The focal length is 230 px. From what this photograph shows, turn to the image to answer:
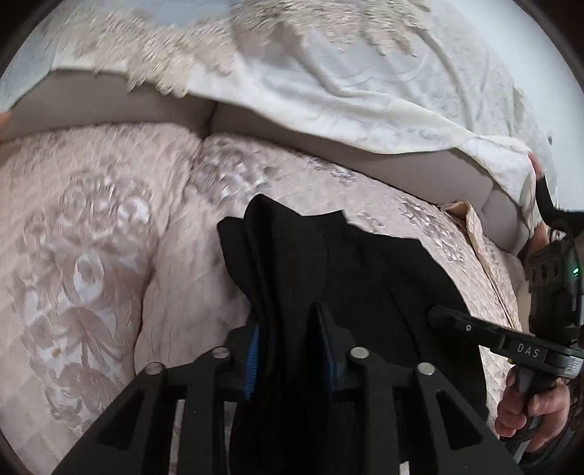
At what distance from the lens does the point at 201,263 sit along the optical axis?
161mm

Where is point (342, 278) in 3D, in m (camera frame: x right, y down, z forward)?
(0.039, 0.019, 0.157)

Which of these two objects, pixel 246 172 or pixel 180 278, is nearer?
pixel 180 278

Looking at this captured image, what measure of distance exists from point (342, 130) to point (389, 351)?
29.4 centimetres

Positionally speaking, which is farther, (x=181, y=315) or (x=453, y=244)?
(x=453, y=244)

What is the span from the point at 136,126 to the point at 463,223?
0.661m

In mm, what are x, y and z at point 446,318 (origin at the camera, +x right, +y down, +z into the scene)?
(125, 53, 139)

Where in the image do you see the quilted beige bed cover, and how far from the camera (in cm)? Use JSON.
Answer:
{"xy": [110, 256], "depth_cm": 13.6}

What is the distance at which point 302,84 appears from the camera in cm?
24.9

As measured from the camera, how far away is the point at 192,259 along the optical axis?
0.161m

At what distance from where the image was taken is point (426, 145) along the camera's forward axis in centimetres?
31.6

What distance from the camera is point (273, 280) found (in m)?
0.114

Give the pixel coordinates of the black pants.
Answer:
[329, 270]

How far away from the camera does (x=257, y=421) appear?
0.075 m

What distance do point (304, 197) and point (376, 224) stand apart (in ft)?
0.316

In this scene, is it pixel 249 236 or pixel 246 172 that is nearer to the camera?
pixel 249 236

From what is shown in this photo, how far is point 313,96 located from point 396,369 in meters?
0.323

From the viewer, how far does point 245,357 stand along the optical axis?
0.244ft

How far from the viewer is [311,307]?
11.3 centimetres
